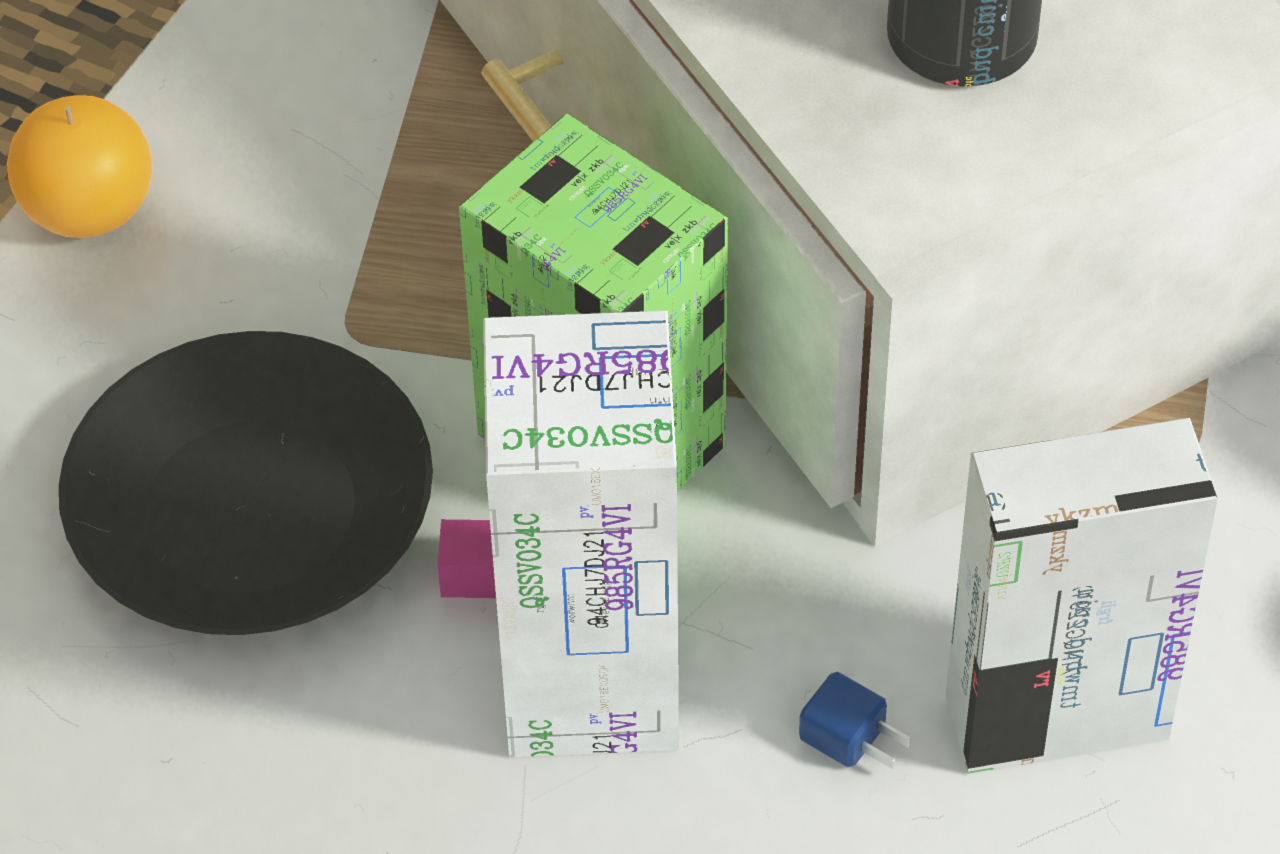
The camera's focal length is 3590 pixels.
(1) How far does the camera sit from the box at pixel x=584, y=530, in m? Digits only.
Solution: 1.40
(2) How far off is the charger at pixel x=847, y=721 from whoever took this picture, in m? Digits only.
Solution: 1.52
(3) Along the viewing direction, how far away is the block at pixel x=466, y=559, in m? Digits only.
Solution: 1.57
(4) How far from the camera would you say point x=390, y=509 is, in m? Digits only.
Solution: 1.60
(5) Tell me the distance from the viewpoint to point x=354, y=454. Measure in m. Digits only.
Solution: 1.63
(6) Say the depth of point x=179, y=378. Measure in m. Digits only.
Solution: 1.64
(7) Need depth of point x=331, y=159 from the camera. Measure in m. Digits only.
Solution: 1.74
